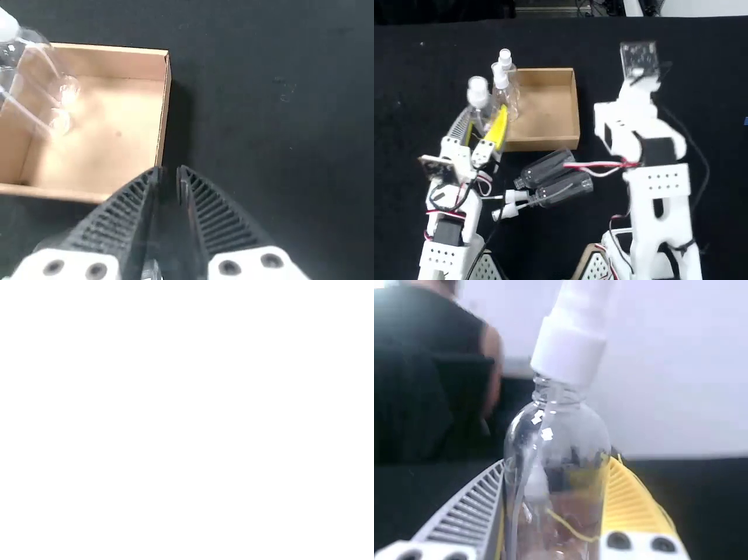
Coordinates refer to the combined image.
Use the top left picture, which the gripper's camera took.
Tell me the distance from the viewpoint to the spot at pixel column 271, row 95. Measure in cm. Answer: 29.6 centimetres.
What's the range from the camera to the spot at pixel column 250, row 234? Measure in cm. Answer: 9.1 centimetres.
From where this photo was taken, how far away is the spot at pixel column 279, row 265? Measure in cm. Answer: 7.8 centimetres.
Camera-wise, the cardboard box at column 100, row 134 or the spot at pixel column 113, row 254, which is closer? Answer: The spot at pixel column 113, row 254.
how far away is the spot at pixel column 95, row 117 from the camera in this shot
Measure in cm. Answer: 29.8 centimetres.
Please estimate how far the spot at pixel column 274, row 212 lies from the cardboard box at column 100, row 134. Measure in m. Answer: 0.198 metres.
